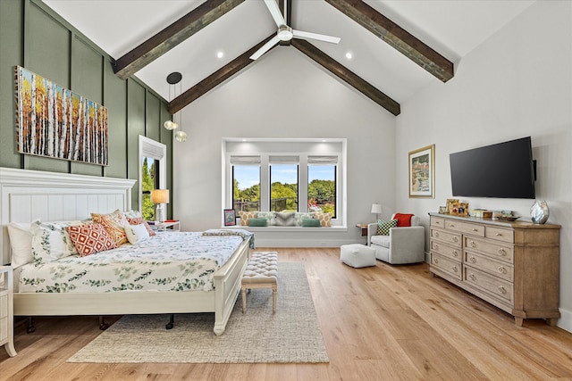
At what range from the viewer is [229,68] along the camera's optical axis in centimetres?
633

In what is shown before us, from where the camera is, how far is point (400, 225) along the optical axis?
5824mm

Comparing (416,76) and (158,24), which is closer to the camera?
(158,24)

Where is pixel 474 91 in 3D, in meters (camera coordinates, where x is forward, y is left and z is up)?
(4.12, -2.55, 1.34)

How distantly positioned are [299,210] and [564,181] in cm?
501

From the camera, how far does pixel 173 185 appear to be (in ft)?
22.1

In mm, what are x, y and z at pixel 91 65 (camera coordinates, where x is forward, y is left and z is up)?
(3887, 2482, 1598)

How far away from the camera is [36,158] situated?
10.0ft

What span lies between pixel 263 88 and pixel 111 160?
11.9ft

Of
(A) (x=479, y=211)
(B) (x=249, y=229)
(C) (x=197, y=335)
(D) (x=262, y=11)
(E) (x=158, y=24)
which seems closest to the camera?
(C) (x=197, y=335)

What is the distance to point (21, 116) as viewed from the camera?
283cm

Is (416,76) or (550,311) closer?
(550,311)

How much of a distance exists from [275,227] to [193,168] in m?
2.27

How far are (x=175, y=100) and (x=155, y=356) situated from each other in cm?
543

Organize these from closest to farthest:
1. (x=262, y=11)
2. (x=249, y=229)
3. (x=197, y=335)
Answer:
1. (x=197, y=335)
2. (x=262, y=11)
3. (x=249, y=229)

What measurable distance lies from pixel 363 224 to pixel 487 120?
345cm

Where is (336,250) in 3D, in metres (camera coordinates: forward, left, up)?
(6.54, -1.08, -1.29)

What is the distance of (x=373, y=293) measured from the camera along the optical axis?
12.4 feet

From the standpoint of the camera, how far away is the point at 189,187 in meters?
6.80

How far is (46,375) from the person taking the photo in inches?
82.2

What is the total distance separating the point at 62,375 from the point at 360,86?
6483 mm

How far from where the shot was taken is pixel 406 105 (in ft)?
20.7

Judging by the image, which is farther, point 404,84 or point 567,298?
point 404,84
